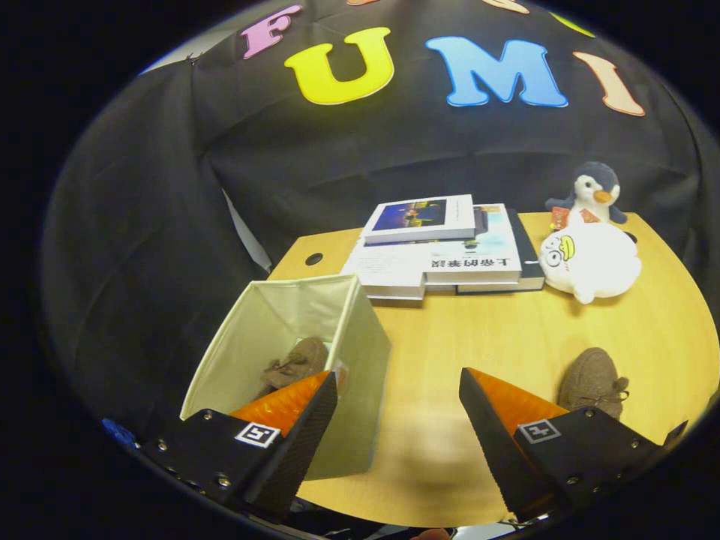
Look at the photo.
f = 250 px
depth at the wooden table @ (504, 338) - 31 centimeters.
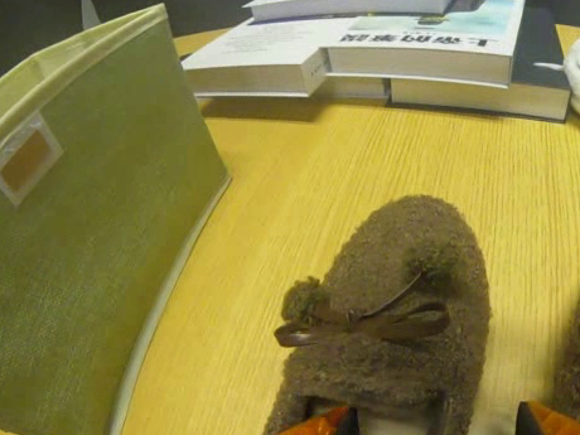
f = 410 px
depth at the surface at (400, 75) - 32 centimeters.
